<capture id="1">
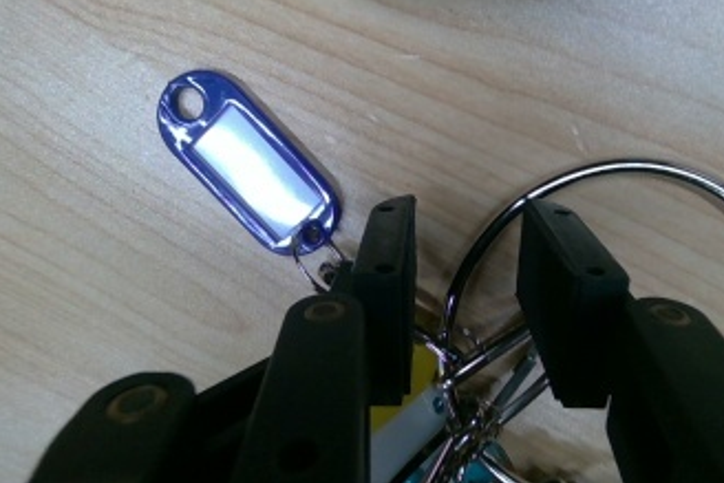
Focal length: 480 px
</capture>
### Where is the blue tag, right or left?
left

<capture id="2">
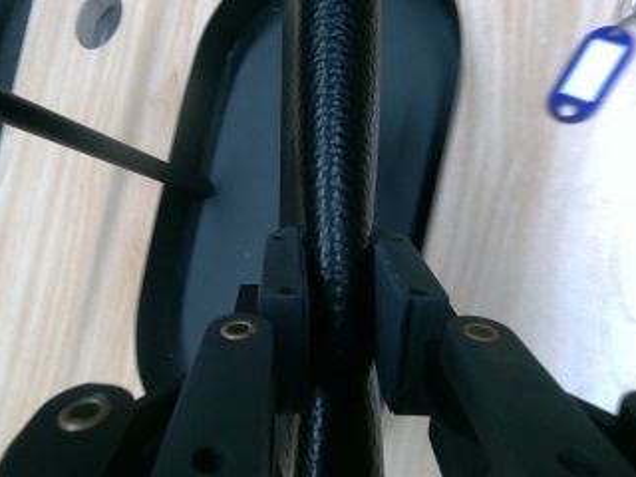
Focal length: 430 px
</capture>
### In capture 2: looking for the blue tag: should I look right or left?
right

